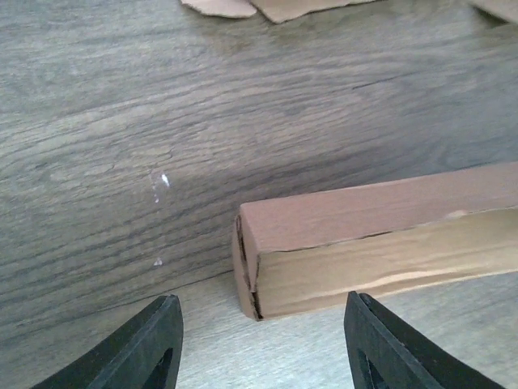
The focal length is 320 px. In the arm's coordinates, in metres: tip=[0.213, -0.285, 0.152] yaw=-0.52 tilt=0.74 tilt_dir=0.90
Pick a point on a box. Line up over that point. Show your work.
Box: pixel (394, 254)
Going straight down, the gripper lands at: (249, 307)
Offset right in the picture ≈ 0.069 m
Offset up in the picture ≈ 0.022 m
Picture right, in the arm's axes = (cos(yaw), sin(yaw)) = (cos(-0.52), sin(-0.52)) = (0.868, -0.497)
Picture up, in the arm's axes = (-sin(yaw), cos(yaw)) = (0.497, 0.868)
Move = offset right × picture right + offset up × picture up = 0.069 × (0.868, -0.497) + 0.022 × (0.497, 0.868) = (0.071, -0.015) m
New position = tip + move = (0.213, -0.285) + (0.071, -0.015) = (0.284, -0.300) m
Length of the move = √(0.071² + (-0.015)²) = 0.073 m
Lined up to begin with (within 0.02 m)? 0.073 ≥ 0.02, so no
